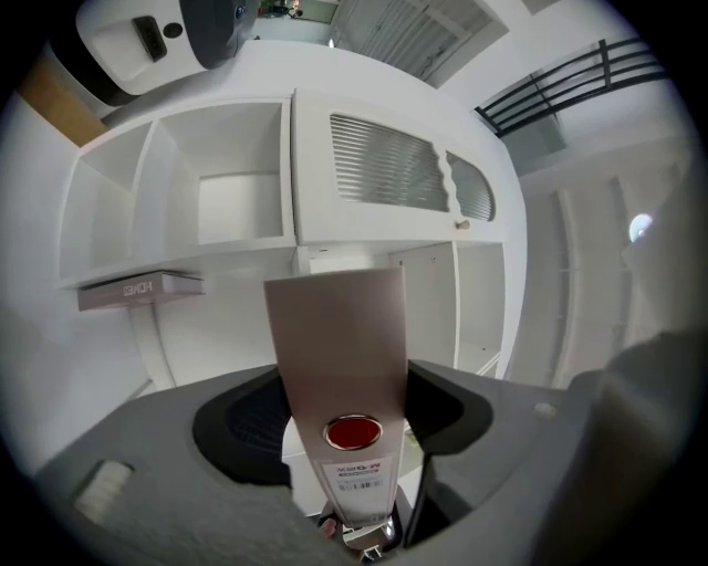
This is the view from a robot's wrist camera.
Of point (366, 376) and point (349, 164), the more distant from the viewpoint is point (349, 164).
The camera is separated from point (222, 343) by fifteen inches.
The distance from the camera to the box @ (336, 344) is three inches.
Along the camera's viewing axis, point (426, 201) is twelve inches out.
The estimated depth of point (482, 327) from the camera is twenty-two inches.
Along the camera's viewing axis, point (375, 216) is ten inches out.
